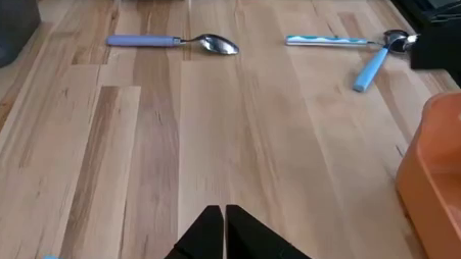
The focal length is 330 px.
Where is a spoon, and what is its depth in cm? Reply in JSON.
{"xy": [214, 43], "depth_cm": 40.7}
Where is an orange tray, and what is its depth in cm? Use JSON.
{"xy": [459, 148], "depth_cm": 29.2}
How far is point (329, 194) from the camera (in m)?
0.285
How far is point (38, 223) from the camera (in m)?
0.264
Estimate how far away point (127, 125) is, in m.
0.332
